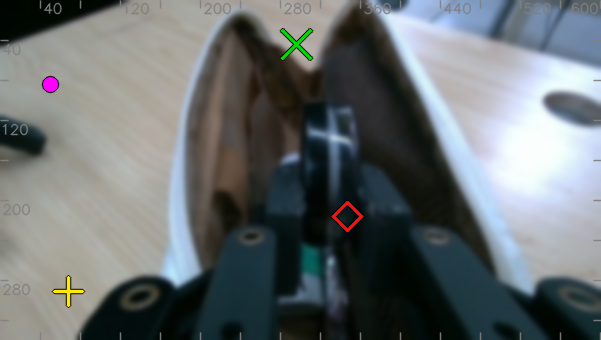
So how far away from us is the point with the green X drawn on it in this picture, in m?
Around 0.354 meters.
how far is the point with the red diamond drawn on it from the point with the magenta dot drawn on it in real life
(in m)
Around 0.364 meters.
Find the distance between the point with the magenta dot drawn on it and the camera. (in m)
Around 0.313 meters.
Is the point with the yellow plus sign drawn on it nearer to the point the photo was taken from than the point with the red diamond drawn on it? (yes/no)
No.
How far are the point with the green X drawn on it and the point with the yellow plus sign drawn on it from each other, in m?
Around 0.307 meters.
